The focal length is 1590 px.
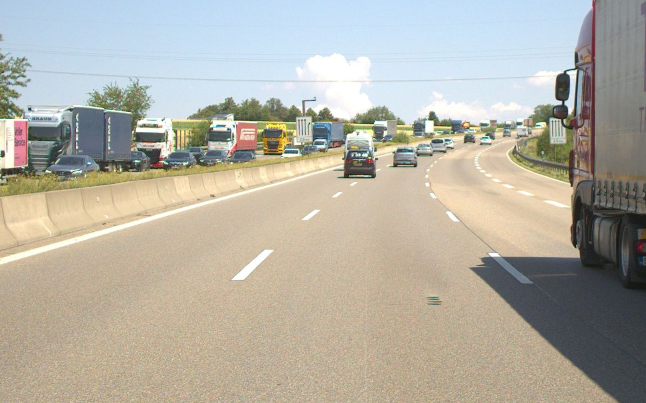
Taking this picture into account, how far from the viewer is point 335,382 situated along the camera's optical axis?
10890 mm

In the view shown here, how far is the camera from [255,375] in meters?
11.2

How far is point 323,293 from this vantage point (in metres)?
17.7

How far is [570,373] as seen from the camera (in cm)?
1143

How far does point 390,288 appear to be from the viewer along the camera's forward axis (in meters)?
18.6

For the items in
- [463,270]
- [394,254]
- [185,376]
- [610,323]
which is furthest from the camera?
[394,254]

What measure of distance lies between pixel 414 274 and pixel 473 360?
8.71 metres

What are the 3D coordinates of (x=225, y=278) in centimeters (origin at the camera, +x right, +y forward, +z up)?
(-121, 1982, -95)

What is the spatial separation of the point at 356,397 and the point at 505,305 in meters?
6.63

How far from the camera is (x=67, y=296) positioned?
1729 cm

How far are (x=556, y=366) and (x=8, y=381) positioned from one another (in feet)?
13.0

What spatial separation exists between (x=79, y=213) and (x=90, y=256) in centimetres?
750

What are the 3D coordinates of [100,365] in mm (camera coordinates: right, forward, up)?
(-1620, 11671, -1189)

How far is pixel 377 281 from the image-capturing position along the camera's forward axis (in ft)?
63.8

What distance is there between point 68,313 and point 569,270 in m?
8.56

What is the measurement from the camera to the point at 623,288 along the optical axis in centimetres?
1891

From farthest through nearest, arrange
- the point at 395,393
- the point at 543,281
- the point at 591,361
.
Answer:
the point at 543,281 > the point at 591,361 > the point at 395,393

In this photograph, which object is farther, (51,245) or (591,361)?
(51,245)

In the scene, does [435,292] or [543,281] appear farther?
[543,281]

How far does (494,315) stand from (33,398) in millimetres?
6509

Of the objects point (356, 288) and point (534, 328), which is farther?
point (356, 288)

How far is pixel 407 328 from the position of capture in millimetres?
14248

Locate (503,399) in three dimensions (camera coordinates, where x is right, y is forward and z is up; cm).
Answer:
(115, 1011, -125)
